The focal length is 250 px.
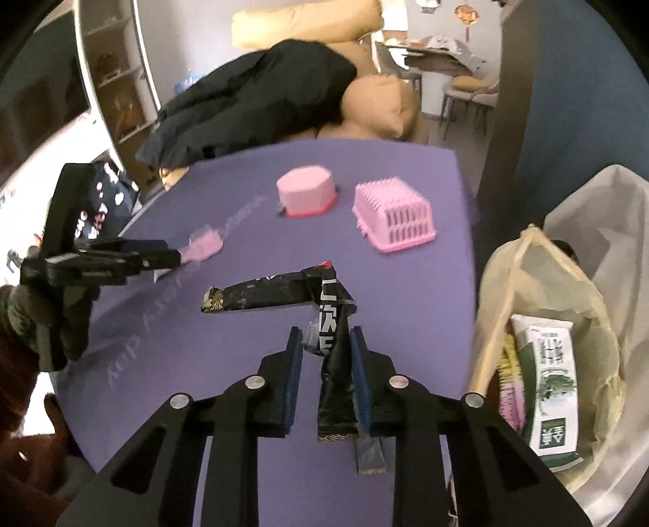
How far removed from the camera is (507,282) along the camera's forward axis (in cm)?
15.6

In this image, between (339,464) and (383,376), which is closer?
(383,376)

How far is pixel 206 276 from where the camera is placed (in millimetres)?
232

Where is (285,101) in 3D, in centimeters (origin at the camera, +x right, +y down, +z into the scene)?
(-9.0, -38.9, 47.2)

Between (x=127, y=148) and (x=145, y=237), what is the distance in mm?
1633

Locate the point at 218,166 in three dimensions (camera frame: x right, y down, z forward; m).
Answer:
(-0.214, -0.211, 0.439)

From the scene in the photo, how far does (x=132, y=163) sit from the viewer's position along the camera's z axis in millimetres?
1296

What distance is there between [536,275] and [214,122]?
0.628 m

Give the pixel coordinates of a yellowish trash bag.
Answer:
(544,337)

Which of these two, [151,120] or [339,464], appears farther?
[151,120]

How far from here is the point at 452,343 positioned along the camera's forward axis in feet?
0.493

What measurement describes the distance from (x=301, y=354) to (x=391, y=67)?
3324mm

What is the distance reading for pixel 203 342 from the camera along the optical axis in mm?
181

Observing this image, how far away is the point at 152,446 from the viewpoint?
4.5cm

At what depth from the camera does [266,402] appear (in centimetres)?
7.1

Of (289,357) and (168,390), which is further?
(168,390)

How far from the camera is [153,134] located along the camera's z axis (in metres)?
0.480

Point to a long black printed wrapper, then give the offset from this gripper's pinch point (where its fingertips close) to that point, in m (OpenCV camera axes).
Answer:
[284, 292], offset (-0.022, -0.026, -0.002)

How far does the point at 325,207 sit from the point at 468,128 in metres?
2.609
